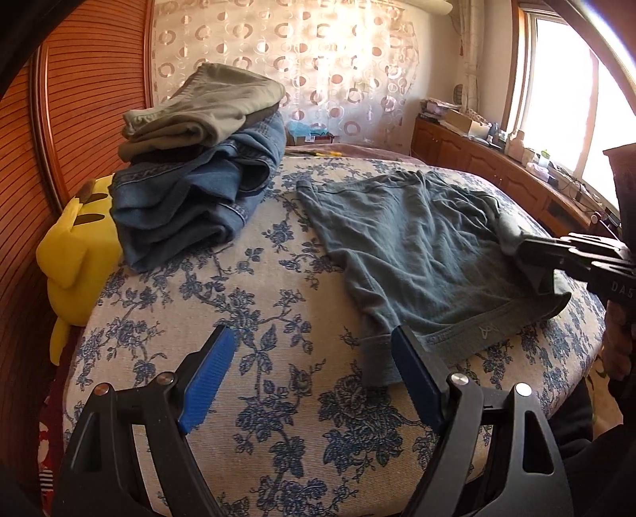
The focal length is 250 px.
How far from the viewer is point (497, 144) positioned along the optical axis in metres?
1.324

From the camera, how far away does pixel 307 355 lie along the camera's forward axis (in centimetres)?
14.8

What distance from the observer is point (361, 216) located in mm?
261

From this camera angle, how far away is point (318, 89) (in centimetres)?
162.7

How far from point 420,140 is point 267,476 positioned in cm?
247.7

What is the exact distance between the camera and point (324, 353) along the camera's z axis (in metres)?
0.150

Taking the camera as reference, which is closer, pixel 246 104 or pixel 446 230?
pixel 246 104

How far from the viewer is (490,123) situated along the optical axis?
1.325m

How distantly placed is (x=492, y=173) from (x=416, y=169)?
1.349 meters

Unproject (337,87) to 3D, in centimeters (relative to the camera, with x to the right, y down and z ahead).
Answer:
(21.3, -150.3, 163.0)

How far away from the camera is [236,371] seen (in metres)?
0.136

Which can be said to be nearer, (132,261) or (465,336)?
(465,336)

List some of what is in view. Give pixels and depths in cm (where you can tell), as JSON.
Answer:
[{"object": "floral bed", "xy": [238, 302], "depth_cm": 17.4}, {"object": "wooden panel wall", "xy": [79, 131]}, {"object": "yellow plush toy", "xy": [75, 255]}, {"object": "wooden cabinet", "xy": [496, 159], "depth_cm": 116.0}]

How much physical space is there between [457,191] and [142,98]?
1241 millimetres

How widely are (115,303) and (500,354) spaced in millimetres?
322

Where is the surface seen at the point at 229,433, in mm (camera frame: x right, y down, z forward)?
(-45, 90, 106)

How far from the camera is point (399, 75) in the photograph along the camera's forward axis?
5.107 ft

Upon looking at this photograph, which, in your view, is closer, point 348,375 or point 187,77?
point 348,375
